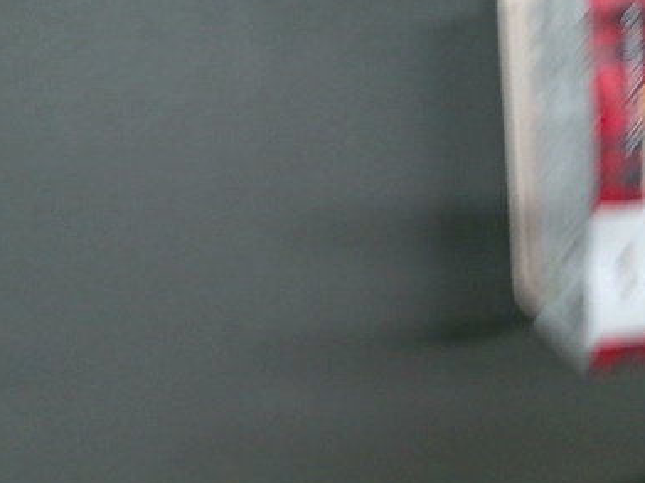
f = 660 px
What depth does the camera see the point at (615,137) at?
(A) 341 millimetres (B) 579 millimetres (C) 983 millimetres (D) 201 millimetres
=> (A)
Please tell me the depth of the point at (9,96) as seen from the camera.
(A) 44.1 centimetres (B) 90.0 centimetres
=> (A)
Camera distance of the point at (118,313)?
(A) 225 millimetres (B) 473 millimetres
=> (B)
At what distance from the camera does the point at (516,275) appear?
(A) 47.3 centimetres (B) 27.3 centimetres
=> (A)
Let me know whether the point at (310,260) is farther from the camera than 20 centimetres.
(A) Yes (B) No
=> (A)
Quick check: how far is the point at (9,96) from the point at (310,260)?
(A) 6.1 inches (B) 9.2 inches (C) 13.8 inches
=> (B)
